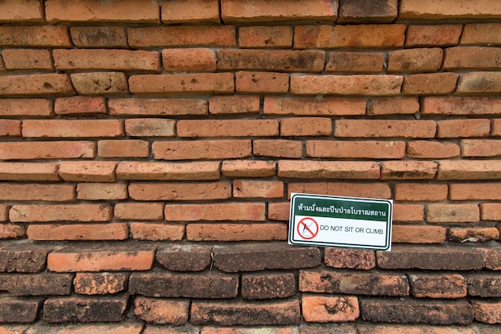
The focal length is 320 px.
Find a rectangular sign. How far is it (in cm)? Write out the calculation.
Position in the image: (340, 222)
Opposite edges: (289, 219), (390, 225)
Size in pixels = sqrt((390 - 289)^2 + (225 - 219)^2) = 101 px
Physical size: about 27.8 cm
Depth = focal length * physical size / size in pixels = 320 * 27.8 / 101 = 88.1 cm
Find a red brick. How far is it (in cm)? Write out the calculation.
Position in the image: (349, 36)
Opposite edges: (294, 37), (404, 34)
Size in pixels = sqrt((404 - 294)^2 + (37 - 34)^2) = 110 px
Physical size: about 28.5 cm
Depth = focal length * physical size / size in pixels = 320 * 28.5 / 110 = 82.9 cm
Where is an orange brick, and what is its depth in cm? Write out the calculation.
Position in the image: (346, 85)
Opposite edges: (290, 84), (401, 85)
Size in pixels = sqrt((401 - 290)^2 + (85 - 84)^2) = 111 px
Physical size: about 29.0 cm
Depth = focal length * physical size / size in pixels = 320 * 29.0 / 111 = 83.6 cm
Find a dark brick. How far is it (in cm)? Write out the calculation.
Position in the image: (416, 311)
Opposite edges: (360, 308), (472, 313)
Size in pixels = sqrt((472 - 360)^2 + (313 - 308)^2) = 112 px
Physical size: about 29.7 cm
Depth = focal length * physical size / size in pixels = 320 * 29.7 / 112 = 84.9 cm
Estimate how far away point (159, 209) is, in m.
0.87
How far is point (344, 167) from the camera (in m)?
0.85
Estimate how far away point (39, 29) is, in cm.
82.1
